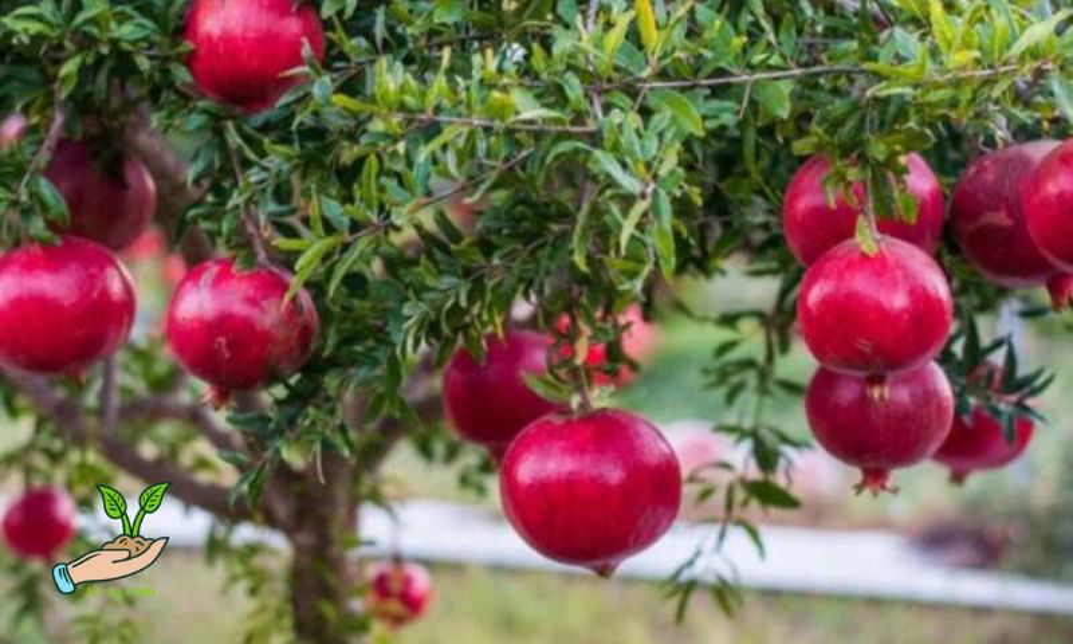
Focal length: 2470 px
Going straight from the green leaf near 664,234 to the ripe red pomegranate near 590,487 covers 0.2 m.
Pixel 110,165 and pixel 981,243 are 0.6 m apart.
The depth of pixel 110,165 is 1.6 m.
